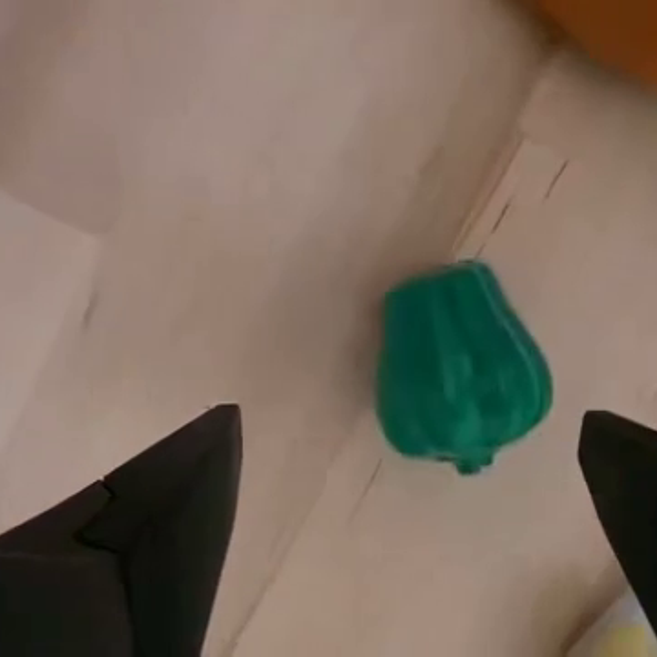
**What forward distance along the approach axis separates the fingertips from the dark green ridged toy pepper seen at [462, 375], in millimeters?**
~48 mm

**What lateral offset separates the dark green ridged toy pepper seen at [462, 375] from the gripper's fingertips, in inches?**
0.7 in right

